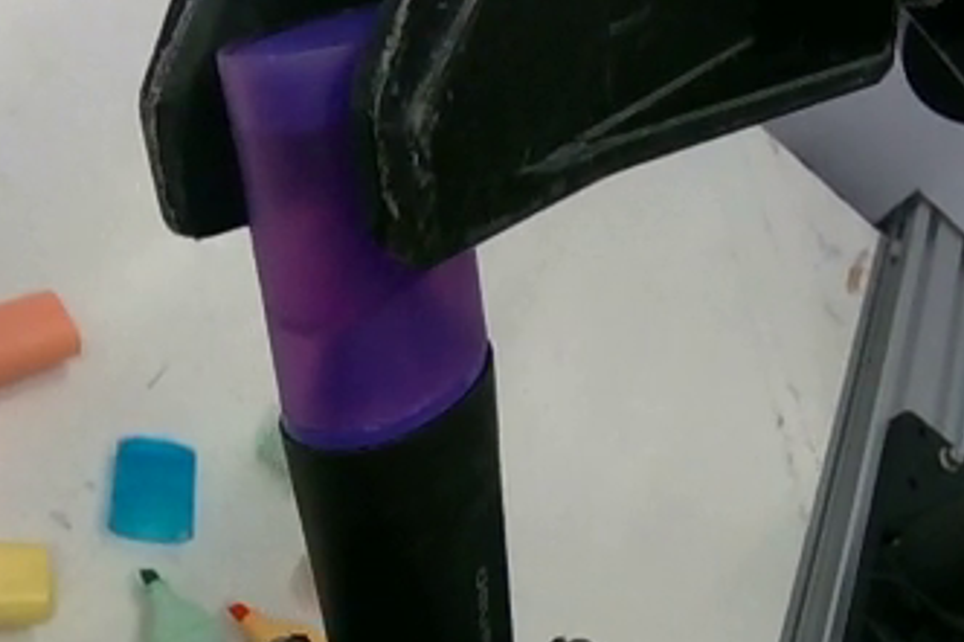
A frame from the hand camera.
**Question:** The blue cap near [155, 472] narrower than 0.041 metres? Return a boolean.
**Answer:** true

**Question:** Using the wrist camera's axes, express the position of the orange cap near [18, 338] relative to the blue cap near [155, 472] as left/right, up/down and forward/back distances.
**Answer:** left 0.039 metres; up 0.041 metres; back 0.013 metres

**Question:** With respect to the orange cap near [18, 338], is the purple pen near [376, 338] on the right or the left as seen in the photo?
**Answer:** right

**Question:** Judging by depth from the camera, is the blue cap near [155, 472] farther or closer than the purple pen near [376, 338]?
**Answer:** farther

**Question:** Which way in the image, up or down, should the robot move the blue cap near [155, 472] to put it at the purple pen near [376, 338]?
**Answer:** up

